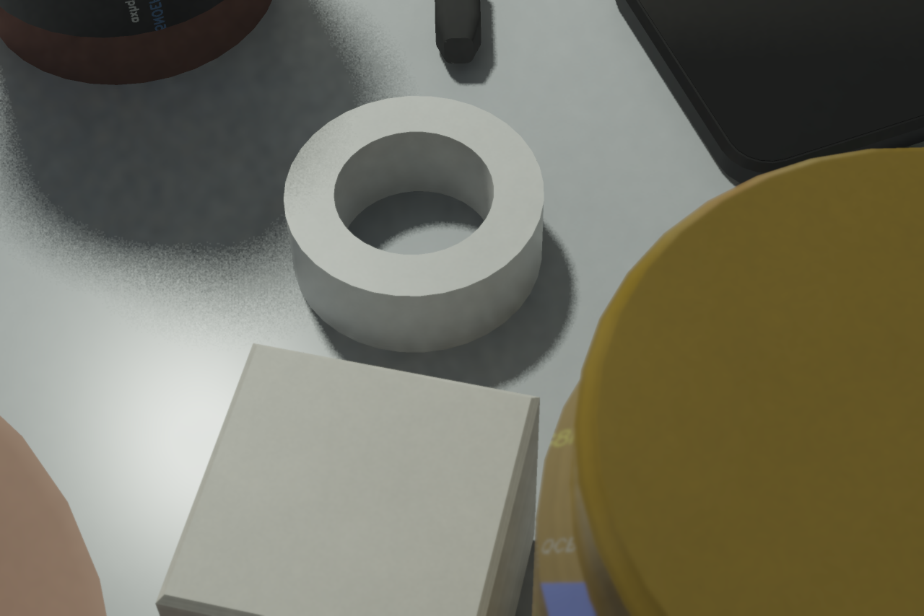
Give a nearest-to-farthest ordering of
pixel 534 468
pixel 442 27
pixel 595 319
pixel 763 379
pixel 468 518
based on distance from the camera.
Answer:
pixel 763 379, pixel 468 518, pixel 534 468, pixel 595 319, pixel 442 27

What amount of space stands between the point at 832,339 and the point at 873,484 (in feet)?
0.052

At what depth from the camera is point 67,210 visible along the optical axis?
14.09 inches

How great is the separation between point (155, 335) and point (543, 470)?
178mm

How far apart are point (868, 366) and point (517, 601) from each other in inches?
6.01

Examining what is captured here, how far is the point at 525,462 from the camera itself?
0.875 feet

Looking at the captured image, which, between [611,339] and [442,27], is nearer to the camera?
[611,339]

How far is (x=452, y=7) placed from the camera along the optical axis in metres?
0.374

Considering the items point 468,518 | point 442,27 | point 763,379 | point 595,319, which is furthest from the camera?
point 442,27

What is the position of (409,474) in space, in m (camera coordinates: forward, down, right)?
(0.262, 0.026, -0.008)

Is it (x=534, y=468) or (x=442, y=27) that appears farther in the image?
(x=442, y=27)

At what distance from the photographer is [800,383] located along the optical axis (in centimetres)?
15.7

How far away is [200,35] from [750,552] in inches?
10.13

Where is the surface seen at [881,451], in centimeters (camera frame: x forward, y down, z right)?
(15.3, 1.3, 3.8)

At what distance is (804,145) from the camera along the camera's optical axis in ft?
1.163

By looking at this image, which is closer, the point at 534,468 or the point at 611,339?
the point at 611,339

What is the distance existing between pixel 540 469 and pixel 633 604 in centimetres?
17.3

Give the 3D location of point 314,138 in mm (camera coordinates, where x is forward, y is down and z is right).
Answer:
(343, -35, -30)

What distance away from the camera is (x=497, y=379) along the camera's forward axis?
1.086 feet

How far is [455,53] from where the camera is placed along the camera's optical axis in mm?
376

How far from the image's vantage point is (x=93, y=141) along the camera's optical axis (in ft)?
1.212

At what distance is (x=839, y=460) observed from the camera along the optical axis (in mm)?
152

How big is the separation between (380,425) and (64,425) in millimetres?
87
